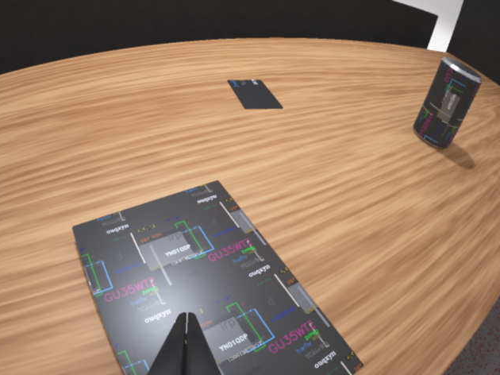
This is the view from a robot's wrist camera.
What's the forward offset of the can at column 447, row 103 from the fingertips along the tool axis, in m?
Around 0.207 metres to go.
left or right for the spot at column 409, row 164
Looks like right.
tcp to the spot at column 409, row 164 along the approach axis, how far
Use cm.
Still 19.1 centimetres.
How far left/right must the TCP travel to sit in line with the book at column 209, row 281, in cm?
For the book at column 209, row 281: 1.3 centimetres to the right.
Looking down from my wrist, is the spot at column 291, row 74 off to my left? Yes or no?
No
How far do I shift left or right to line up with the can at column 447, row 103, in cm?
Roughly 33.3 centimetres to the right.
